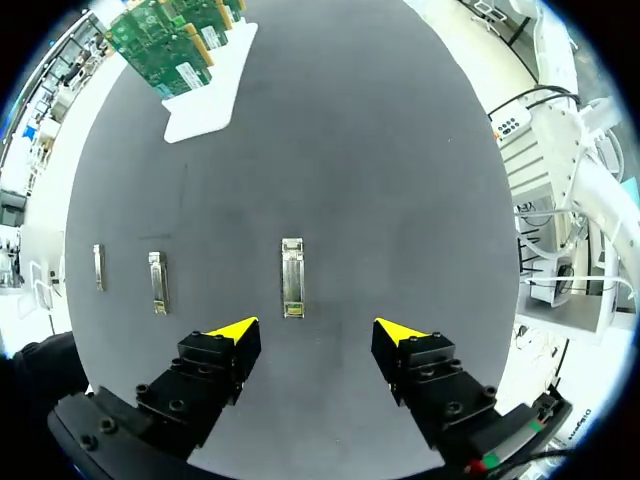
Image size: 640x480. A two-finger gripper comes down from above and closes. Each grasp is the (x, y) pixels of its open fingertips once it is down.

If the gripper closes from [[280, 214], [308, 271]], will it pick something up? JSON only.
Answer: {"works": false, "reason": "slips"}

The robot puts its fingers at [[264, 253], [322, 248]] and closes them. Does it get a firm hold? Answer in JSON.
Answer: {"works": true}

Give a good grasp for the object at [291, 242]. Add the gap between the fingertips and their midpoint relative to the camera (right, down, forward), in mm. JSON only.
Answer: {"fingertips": [[271, 253], [316, 252]], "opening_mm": 33, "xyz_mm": [-21, 7, 152]}

